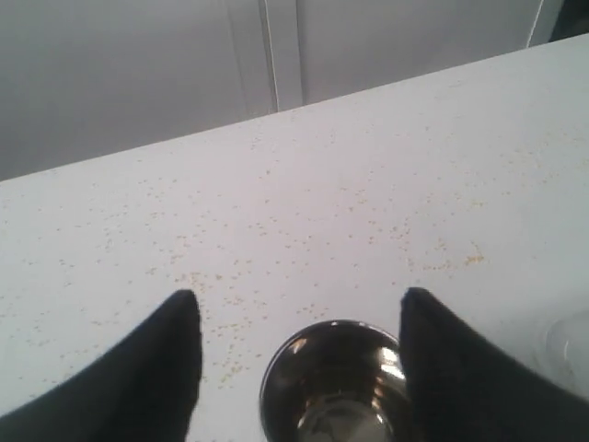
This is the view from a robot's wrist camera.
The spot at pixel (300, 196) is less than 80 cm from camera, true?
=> Yes
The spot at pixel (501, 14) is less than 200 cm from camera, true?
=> Yes
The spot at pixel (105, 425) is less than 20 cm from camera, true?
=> Yes
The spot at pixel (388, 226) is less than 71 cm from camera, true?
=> Yes
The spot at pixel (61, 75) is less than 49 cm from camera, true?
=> No
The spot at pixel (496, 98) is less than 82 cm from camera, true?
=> Yes
